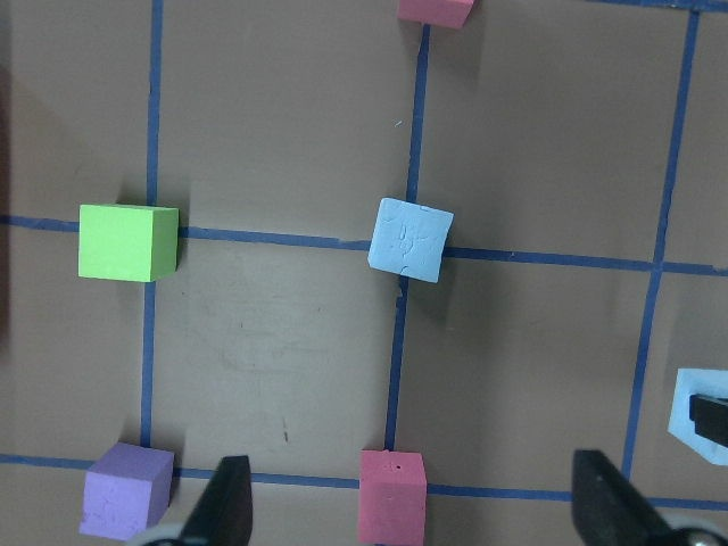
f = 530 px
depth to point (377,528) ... 18.9 in.
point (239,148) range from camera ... 19.3 in.
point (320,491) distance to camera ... 21.1 in.
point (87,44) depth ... 18.8 in.
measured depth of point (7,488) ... 20.9 in.
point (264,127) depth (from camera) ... 19.2 in.
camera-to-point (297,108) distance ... 19.2 in.
